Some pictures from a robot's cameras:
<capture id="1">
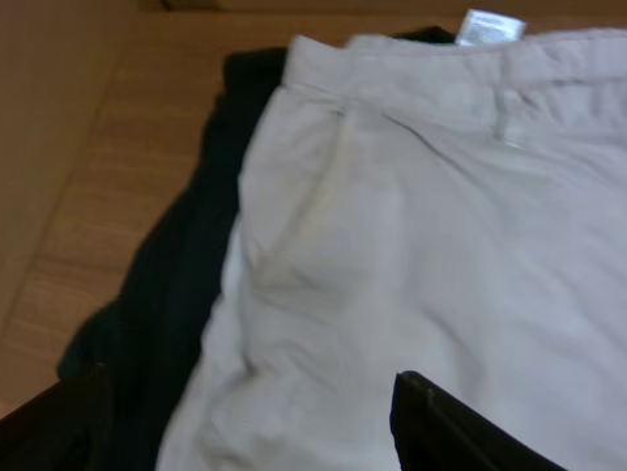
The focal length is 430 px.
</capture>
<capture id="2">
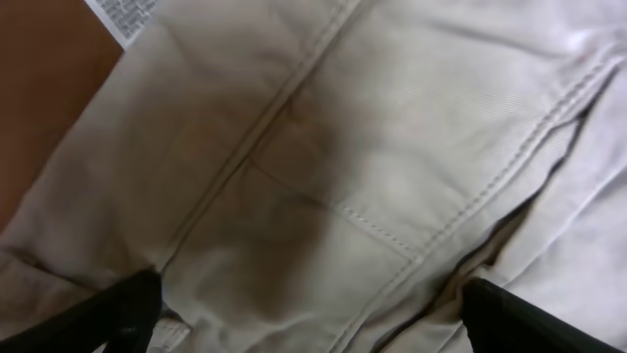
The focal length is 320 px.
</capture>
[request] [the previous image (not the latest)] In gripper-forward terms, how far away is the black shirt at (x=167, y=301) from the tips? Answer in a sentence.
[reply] That'd be 15.9 centimetres.
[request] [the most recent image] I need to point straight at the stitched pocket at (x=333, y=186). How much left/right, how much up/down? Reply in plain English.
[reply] Needs 0.6 centimetres to the right and 2.9 centimetres up to point at the stitched pocket at (x=333, y=186).
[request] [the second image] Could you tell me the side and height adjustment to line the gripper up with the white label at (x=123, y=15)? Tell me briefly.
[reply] Approximately 5.0 centimetres to the left and 7.4 centimetres up.
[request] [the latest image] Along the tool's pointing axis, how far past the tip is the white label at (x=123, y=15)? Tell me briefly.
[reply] Approximately 2.4 centimetres.
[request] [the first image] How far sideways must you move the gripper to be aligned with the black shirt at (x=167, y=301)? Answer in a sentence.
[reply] I'd say 5.6 centimetres to the left.
